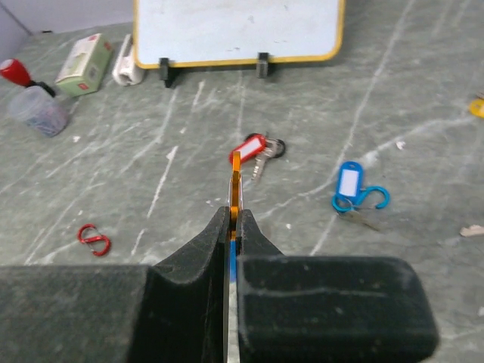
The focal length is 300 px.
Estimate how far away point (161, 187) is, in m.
0.357
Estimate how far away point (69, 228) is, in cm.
36.4
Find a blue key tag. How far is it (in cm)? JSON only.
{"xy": [350, 175], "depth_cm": 28.9}
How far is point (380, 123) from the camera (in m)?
0.319
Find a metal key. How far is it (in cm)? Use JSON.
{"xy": [271, 149], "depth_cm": 33.1}
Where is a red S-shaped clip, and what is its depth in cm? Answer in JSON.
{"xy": [101, 237], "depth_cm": 33.8}
